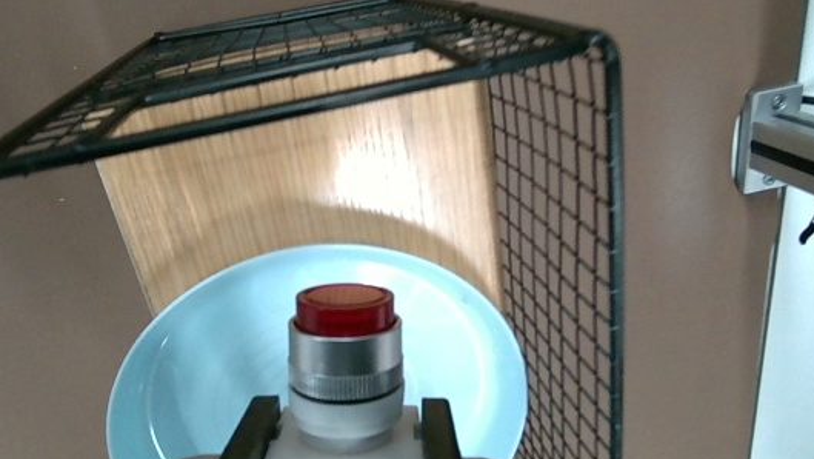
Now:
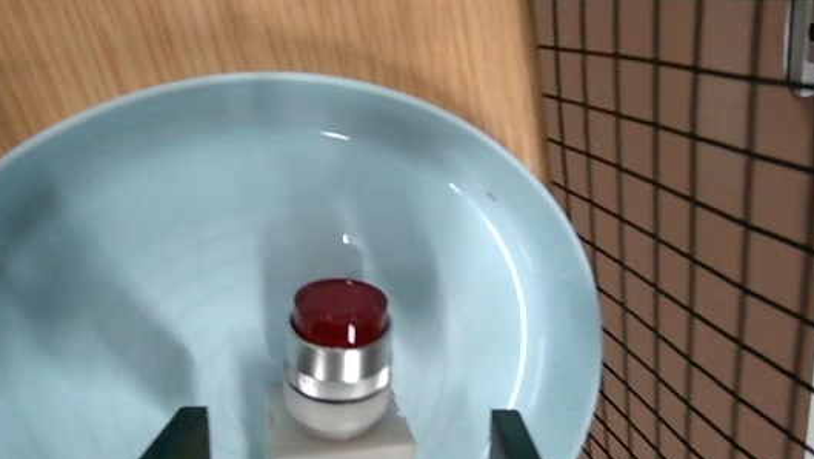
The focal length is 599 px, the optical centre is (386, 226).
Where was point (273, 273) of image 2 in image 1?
hidden
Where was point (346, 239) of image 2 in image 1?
hidden
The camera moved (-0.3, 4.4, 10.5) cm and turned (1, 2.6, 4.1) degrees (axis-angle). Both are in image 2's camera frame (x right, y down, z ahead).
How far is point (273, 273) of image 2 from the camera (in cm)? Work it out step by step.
Same point in image 1: hidden, so can't triangulate
Depth ≈ 15.8 cm
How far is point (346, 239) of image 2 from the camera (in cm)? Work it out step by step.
Same point in image 1: hidden, so can't triangulate
Depth ≈ 16.0 cm
